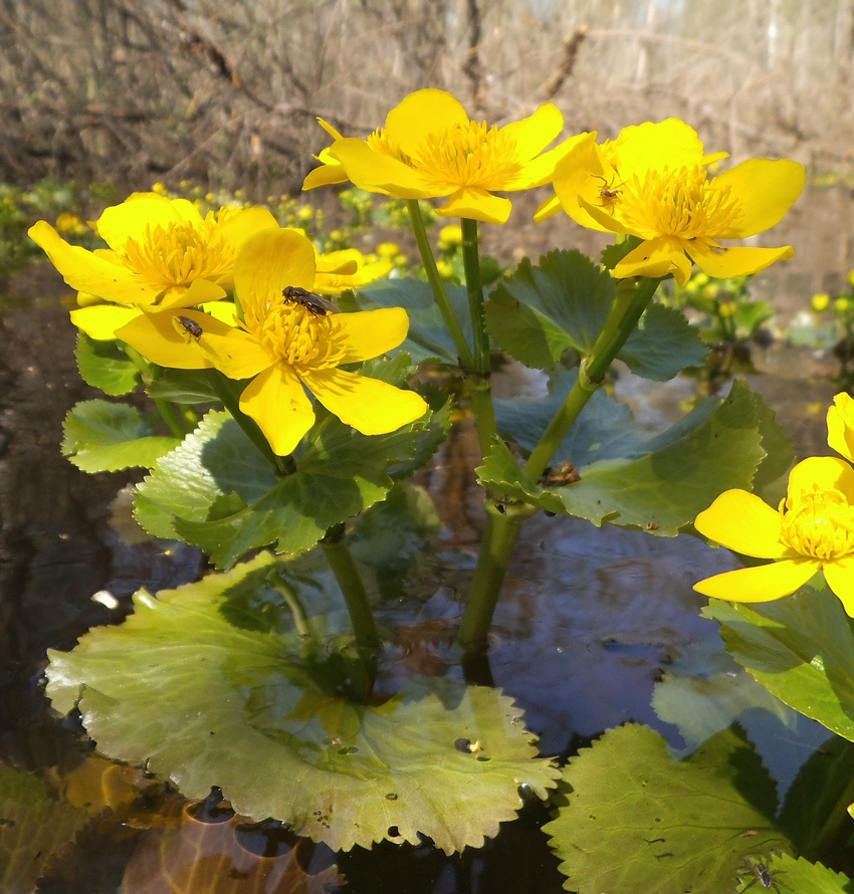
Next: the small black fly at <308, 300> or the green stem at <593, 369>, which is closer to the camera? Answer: the small black fly
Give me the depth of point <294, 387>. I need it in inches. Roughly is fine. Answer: 6 in
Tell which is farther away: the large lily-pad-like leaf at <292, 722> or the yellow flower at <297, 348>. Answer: the large lily-pad-like leaf
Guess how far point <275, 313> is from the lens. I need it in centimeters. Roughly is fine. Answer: 15 cm
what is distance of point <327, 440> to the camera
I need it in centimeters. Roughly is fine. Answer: 17 cm
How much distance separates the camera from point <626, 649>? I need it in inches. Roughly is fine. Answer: 8 in
